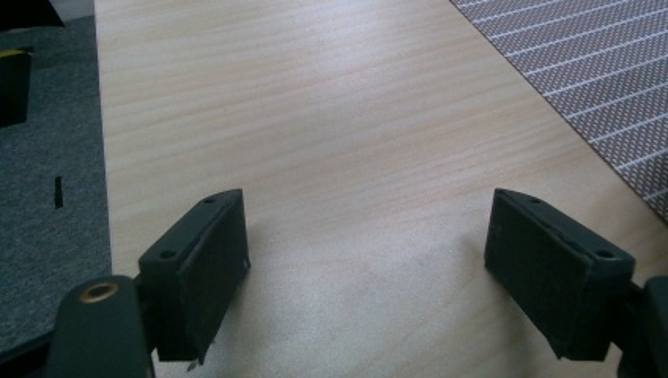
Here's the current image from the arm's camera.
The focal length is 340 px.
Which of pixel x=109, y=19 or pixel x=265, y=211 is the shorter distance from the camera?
pixel x=265, y=211
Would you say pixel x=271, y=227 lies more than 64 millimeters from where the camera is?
Yes
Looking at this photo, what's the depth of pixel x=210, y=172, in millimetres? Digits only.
120
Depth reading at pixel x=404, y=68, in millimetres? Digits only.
147
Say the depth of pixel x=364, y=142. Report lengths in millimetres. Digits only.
127
